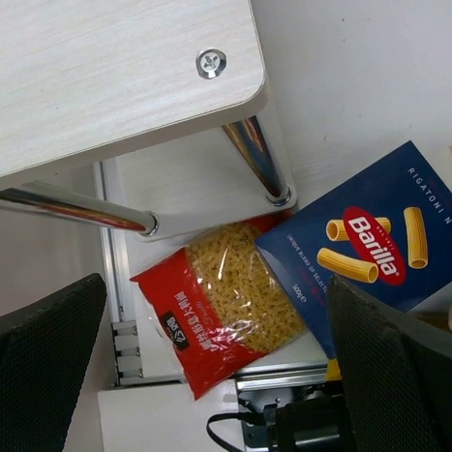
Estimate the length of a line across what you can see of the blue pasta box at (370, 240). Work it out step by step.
Actual size ≈ 13.6 cm
Edge pixels: (336, 188), (413, 306)
Size in the image = √((413 - 336)² + (306 - 188)²) = 141 px
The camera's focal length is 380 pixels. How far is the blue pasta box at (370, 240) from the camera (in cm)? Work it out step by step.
Distance from the camera = focal length × actual size / size in the image = 380 × 13.6 / 141 = 36.7 cm
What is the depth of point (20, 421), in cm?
8.9
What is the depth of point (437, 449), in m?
0.071
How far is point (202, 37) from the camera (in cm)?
14.5
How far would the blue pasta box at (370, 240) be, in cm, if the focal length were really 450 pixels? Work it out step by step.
Distance from the camera = focal length × actual size / size in the image = 450 × 13.6 / 141 = 43.4 cm
